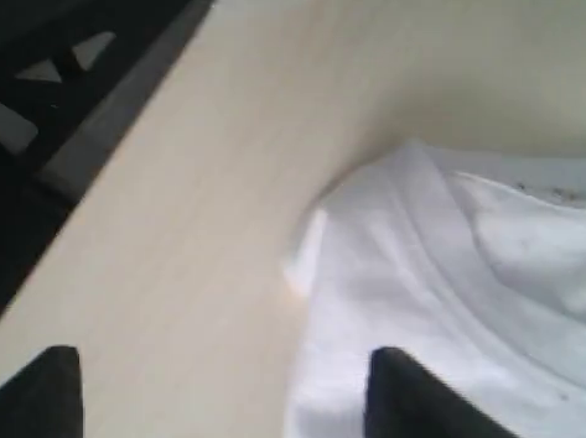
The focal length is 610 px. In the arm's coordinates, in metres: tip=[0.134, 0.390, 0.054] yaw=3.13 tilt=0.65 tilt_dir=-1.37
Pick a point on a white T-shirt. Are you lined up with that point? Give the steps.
White T-shirt: at (473, 262)
Where the gripper would land if lowered vertically: (259, 392)
Gap right in the image ≈ 0.065 m
Gap up in the image ≈ 0.039 m
Image right, in the arm's axes = (cos(yaw), sin(yaw)) = (cos(3.13), sin(3.13)) = (-1.000, 0.012)
Image up, in the arm's axes = (-sin(yaw), cos(yaw)) = (-0.012, -1.000)
Move = gap right * image right + gap up * image up = 0.065 * (-1.000, 0.012) + 0.039 * (-0.012, -1.000) = (-0.065, -0.038) m
Goal = tip + move = (0.134, 0.390) + (-0.065, -0.038) = (0.069, 0.352) m
Length of the move = sqrt((-0.065)^2 + (-0.038)^2) = 0.075 m
Lined up (within 0.02 m)? 0.075 >= 0.02, so no
